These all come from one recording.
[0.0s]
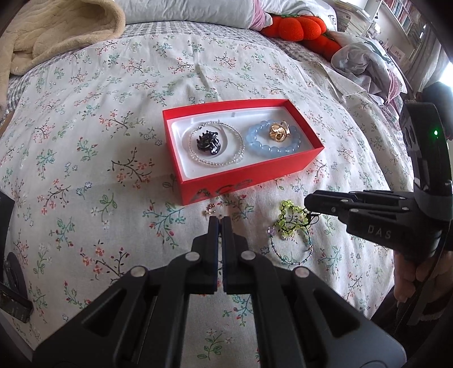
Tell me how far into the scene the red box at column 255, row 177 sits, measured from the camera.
The distance between the lens and the red box at column 255, row 177 is 18.6 centimeters.
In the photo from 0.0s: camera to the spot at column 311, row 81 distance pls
The spot at column 311, row 81 lies at roughly 42.1 centimeters from the camera.
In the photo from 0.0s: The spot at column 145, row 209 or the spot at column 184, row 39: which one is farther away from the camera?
Of the spot at column 145, row 209 and the spot at column 184, row 39, the one sitting further away is the spot at column 184, row 39.
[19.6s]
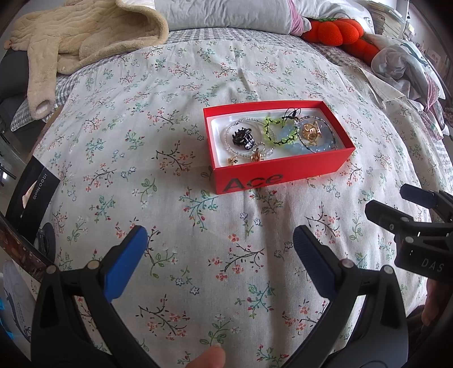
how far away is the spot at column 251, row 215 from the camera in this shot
In this image, the depth of the spot at column 251, row 215 is roughly 19.8 centimeters.
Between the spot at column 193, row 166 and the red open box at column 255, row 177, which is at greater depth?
Out of the spot at column 193, row 166 and the red open box at column 255, row 177, the one further from the camera is the spot at column 193, row 166.
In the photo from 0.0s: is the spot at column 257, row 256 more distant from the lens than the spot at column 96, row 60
no
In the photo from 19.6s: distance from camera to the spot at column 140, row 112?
As far as I can tell, the spot at column 140, row 112 is 28.1 centimeters from the camera.
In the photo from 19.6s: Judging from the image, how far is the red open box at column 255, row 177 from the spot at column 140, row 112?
The spot at column 140, row 112 lies at a distance from the red open box at column 255, row 177 of about 23.9 centimeters.
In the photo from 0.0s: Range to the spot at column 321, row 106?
The distance from the camera to the spot at column 321, row 106 is 34.5 centimeters.
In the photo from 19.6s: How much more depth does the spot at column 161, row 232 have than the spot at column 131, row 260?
How much farther the spot at column 161, row 232 is than the spot at column 131, row 260 from the camera: 10.6 centimeters.
